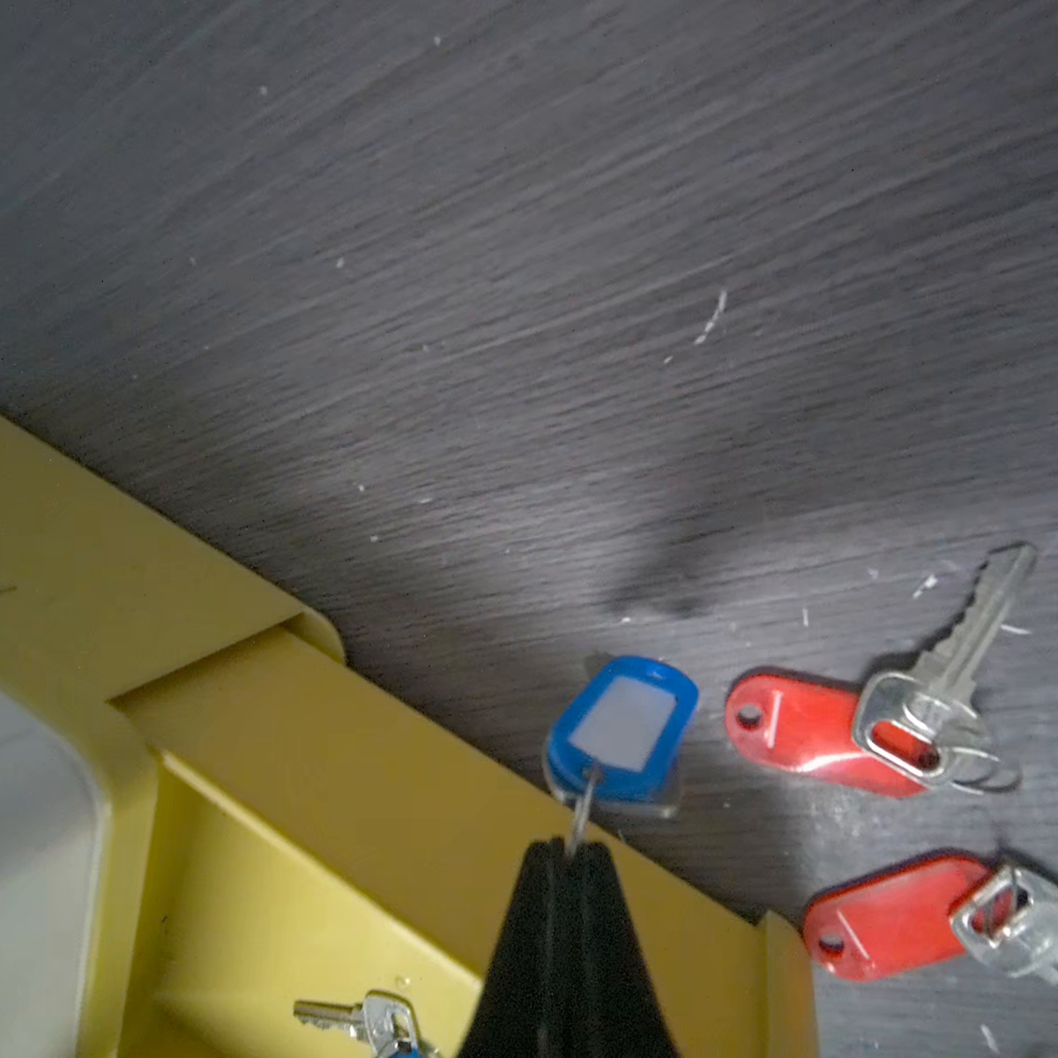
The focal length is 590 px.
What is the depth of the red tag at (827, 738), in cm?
14.1
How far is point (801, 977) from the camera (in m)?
0.146
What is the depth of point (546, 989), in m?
0.071
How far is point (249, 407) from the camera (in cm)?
18.4
